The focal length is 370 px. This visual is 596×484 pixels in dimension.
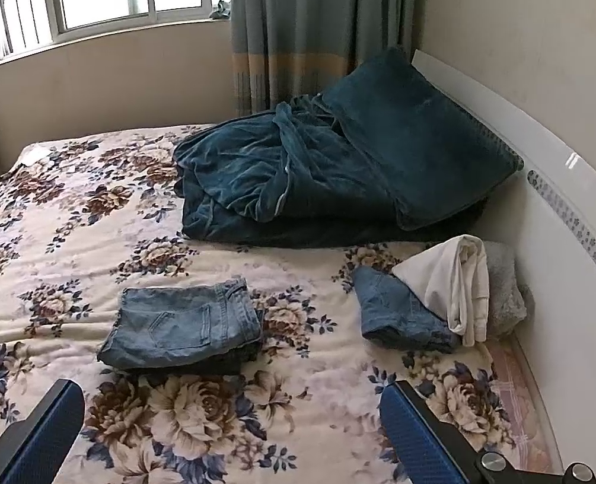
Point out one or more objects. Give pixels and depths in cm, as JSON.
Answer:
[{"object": "grey fabric", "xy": [505, 298], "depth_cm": 87.2}, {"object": "white cloth", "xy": [451, 286], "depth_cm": 91.0}]

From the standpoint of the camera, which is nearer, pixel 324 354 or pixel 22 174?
pixel 324 354

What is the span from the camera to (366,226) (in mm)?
1206

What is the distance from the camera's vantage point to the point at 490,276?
3.015ft

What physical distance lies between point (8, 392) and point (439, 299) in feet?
3.83

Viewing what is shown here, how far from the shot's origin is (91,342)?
809 mm

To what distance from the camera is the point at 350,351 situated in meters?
0.90

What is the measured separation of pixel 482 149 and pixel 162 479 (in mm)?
1270

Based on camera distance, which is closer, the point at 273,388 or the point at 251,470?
the point at 251,470

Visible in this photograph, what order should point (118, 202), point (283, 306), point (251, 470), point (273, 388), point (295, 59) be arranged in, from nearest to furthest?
point (251, 470), point (273, 388), point (283, 306), point (118, 202), point (295, 59)

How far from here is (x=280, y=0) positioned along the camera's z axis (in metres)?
1.60

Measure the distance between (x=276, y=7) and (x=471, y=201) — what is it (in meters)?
1.34

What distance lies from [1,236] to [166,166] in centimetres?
76.9

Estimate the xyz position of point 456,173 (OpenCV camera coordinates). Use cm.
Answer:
(52.5, -23.1, 110.5)

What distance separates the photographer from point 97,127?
1946 millimetres

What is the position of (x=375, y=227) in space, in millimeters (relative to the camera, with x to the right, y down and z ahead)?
(263, -52, 1212)

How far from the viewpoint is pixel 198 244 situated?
3.737ft

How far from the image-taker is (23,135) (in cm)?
184.1
